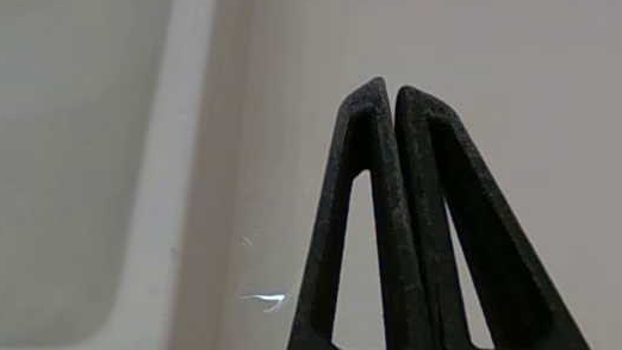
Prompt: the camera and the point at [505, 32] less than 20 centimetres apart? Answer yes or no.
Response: no

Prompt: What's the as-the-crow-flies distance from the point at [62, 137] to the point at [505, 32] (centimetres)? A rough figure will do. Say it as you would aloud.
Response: nineteen centimetres

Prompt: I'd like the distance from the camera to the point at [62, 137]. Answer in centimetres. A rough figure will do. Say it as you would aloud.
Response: thirty-two centimetres

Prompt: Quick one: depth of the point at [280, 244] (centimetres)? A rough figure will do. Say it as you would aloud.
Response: twenty-seven centimetres

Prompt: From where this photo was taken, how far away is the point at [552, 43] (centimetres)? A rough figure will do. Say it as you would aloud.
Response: thirty-two centimetres

